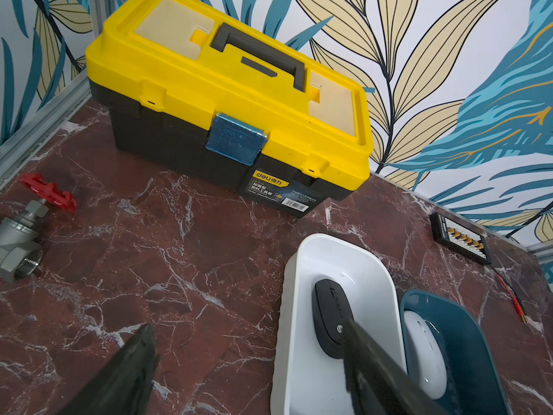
> How far should I advance the hand so its fingertips are level with the red handwheel at (x=50, y=192)? [cm]
18.3
> left or right to line up w/ the red handwheel at (x=50, y=192)?
left
